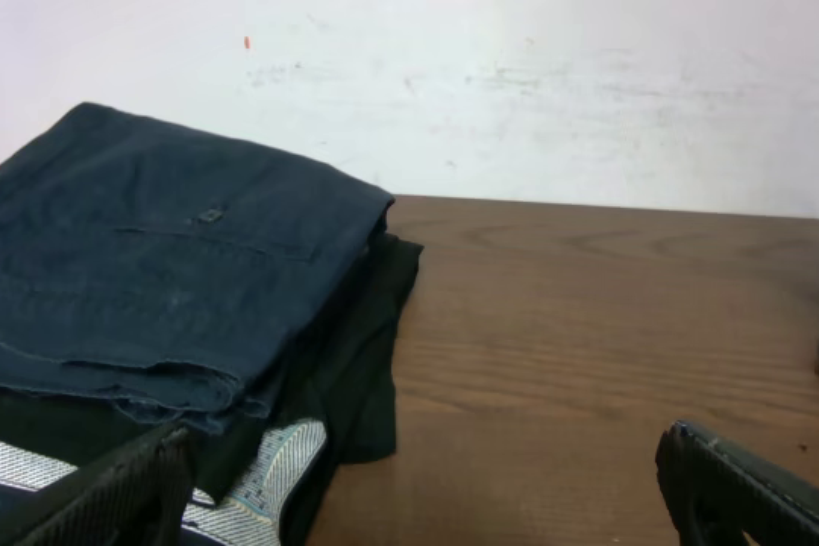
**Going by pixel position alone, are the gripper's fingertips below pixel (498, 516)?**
no

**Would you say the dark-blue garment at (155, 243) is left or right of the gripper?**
left

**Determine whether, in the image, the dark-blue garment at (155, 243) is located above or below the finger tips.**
above

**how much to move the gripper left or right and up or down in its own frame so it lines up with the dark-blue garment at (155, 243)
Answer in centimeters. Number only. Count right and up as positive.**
(-15.2, -3.2)

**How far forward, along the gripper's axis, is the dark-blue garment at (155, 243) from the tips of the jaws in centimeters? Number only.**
18.1

